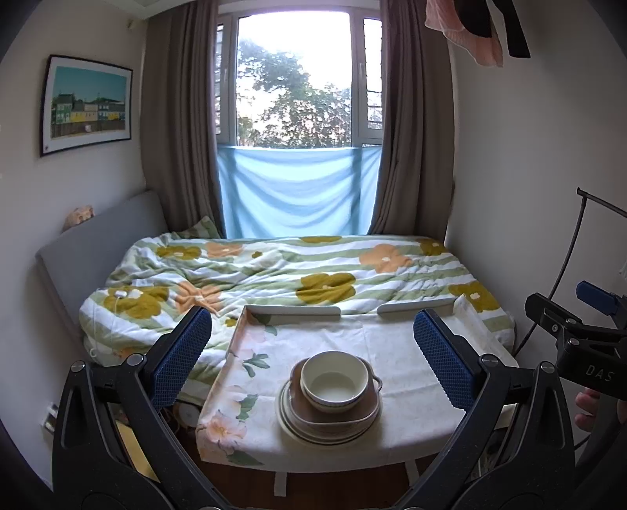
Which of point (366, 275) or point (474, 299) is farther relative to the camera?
point (366, 275)

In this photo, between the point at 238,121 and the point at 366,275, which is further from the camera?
the point at 238,121

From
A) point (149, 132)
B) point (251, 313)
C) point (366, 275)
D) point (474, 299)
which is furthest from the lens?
point (149, 132)

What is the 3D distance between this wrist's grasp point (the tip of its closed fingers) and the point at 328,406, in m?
0.269

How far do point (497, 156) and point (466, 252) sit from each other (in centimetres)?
70.5

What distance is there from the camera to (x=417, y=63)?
140.2 cm

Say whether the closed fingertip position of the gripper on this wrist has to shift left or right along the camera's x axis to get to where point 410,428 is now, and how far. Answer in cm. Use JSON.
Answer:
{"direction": "right", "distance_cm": 18.2}

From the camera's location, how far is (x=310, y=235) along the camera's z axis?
6.104ft

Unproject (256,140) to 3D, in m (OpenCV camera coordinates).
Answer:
(-0.494, -0.887, 1.885)

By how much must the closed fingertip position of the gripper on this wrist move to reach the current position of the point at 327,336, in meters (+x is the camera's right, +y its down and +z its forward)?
(0.036, 0.209, 0.474)

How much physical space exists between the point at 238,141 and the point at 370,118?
1.157 m

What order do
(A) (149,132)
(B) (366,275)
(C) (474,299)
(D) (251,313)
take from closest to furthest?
(D) (251,313) → (C) (474,299) → (B) (366,275) → (A) (149,132)

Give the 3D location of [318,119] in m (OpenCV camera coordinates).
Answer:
(0.037, -1.057, 1.852)

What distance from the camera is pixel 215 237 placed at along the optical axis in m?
1.743

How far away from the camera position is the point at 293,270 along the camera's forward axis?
1.341 m

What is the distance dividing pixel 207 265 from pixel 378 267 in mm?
982

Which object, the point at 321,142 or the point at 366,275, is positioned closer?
the point at 366,275

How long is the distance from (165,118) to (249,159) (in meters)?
0.877

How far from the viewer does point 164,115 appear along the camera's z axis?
1.526 m

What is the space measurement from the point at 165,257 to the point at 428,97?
2.190 metres

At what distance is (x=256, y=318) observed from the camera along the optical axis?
0.671 metres

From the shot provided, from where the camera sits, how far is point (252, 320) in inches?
26.17

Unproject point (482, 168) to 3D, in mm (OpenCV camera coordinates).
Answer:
(1124, -505, 1250)

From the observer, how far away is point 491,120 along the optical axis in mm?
1063

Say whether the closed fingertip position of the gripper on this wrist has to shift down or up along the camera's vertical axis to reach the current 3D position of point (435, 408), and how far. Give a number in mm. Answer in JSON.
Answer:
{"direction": "down", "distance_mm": 301}

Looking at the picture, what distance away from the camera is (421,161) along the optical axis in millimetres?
1666

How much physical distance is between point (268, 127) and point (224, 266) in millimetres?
1265
